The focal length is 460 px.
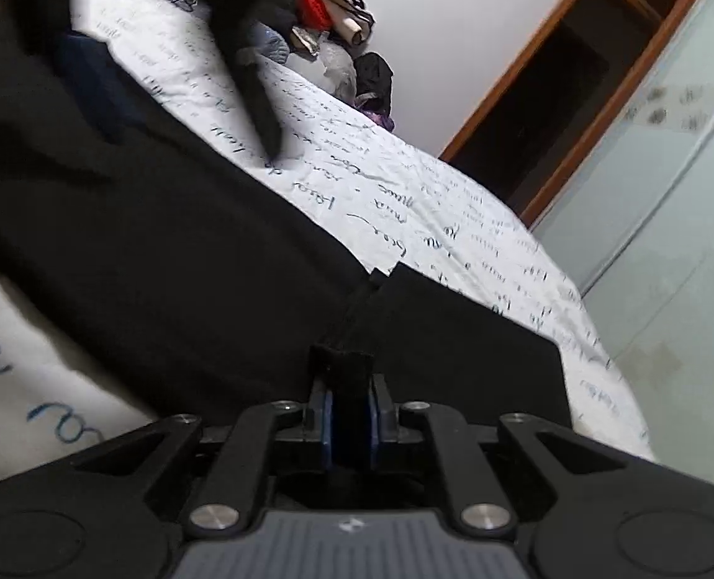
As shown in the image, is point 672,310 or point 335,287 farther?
point 672,310

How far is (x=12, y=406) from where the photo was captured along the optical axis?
82 millimetres

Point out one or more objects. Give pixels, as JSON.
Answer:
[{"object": "bed", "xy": [427, 202]}, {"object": "black pants", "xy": [179, 264]}]

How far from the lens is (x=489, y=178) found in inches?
147.49

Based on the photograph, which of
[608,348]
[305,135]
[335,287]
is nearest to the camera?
[335,287]

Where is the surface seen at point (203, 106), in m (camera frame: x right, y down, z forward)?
(-0.127, -0.151, 0.348)

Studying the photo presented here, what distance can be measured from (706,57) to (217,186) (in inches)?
61.36

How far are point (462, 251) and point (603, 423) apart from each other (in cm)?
20.1

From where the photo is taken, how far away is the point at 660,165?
99.9 cm

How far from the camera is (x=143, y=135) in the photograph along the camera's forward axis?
22.4 centimetres

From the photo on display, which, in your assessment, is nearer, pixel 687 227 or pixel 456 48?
pixel 687 227

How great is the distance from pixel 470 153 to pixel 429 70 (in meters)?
0.73

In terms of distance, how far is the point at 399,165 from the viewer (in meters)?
0.59

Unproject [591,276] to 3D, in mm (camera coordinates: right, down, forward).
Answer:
(585, -29, 1053)

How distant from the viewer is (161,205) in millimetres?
188

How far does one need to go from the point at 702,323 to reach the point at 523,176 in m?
3.57

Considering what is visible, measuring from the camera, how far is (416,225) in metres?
0.40

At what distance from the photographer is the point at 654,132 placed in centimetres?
114.5
